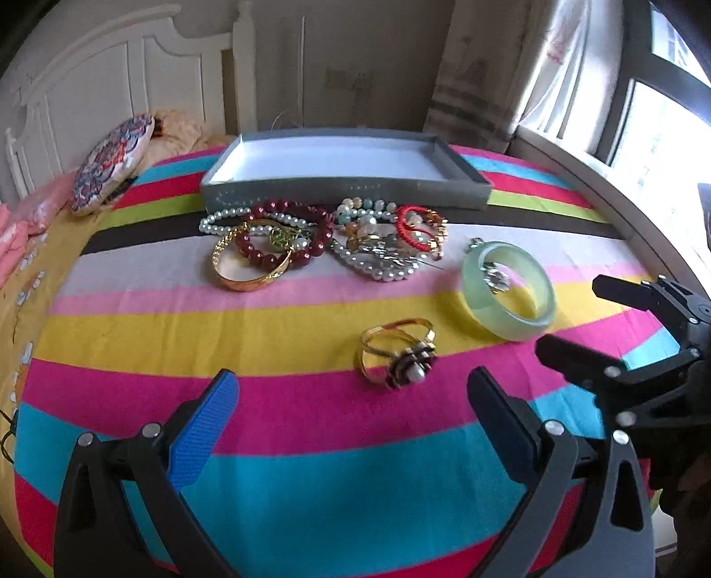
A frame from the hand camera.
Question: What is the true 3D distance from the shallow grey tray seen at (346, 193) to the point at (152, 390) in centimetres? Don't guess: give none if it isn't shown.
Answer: 22.2 cm

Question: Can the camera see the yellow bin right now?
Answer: no

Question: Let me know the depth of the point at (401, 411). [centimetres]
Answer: 13.2 cm

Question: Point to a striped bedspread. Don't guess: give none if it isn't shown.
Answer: (310, 429)

